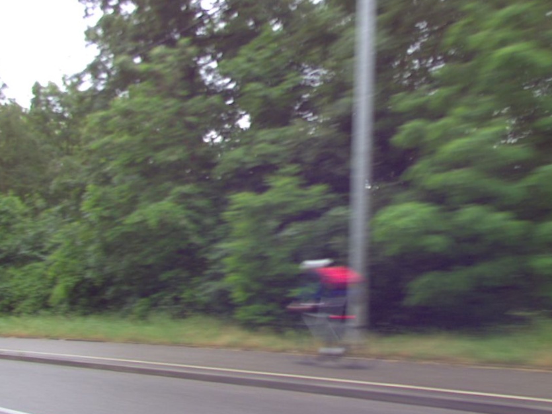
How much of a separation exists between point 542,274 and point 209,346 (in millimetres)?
7152

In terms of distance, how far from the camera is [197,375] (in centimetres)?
1011

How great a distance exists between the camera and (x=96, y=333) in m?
17.6

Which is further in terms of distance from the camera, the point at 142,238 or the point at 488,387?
the point at 142,238

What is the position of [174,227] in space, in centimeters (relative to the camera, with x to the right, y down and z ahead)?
(-257, 52, 1705)

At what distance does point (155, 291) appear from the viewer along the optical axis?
66.5ft

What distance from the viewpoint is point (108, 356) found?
13738 mm

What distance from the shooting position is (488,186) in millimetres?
11123

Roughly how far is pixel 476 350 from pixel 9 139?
30.8 m

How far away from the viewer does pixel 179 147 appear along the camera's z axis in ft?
68.5

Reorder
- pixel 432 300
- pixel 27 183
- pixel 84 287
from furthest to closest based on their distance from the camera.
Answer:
pixel 27 183 > pixel 84 287 > pixel 432 300

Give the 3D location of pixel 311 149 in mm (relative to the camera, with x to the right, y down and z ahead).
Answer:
(954, -1465, 17574)

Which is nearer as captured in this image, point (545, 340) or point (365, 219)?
point (545, 340)

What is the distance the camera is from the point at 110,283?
71.6ft

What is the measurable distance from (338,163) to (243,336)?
520 centimetres

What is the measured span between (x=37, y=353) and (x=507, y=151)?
11.3 meters

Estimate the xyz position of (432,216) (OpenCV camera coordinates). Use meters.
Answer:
(2.71, 0.16, 11.32)

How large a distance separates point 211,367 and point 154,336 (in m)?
5.48

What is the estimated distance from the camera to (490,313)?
1281 cm

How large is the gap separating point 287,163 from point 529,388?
10.2m

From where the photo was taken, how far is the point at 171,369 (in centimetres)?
1109

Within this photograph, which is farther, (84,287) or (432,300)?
(84,287)

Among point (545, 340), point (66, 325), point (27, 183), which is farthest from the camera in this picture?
point (27, 183)
